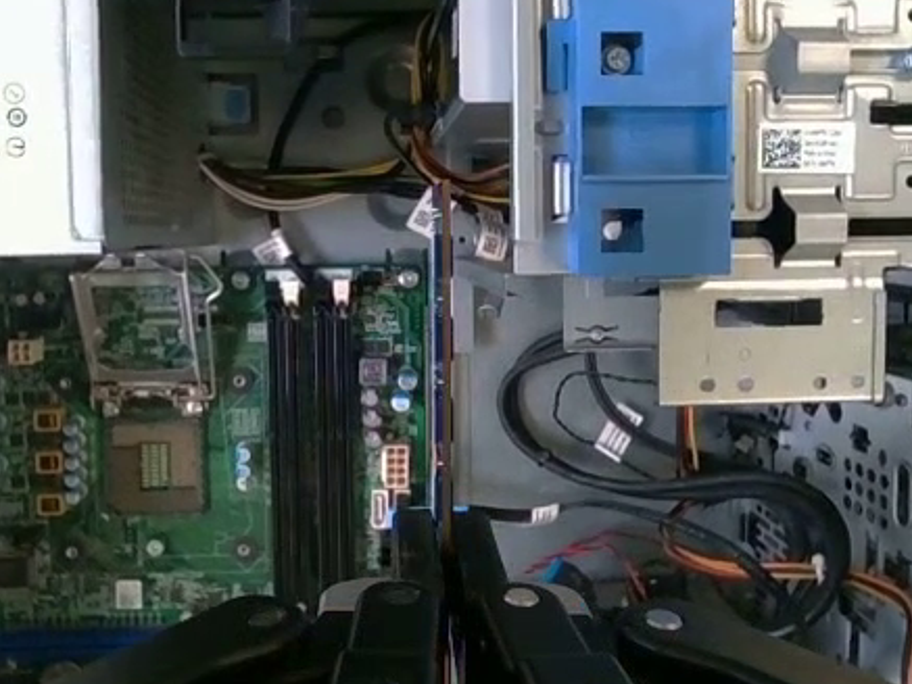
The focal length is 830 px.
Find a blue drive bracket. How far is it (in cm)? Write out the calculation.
Location: (641, 53)
Edges: (565, 108), (730, 110)
Apparent size = √((730 − 565)² + (110 − 108)²) = 165 px
Real size ≈ 4.1 cm
Distance = focal length × real size ÷ apparent size = 830 × 4.1 ÷ 165 = 20.6 cm
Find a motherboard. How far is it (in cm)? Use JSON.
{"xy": [145, 445], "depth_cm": 35.5}
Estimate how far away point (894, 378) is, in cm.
27.4
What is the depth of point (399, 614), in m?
0.11
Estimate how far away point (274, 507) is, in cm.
35.4
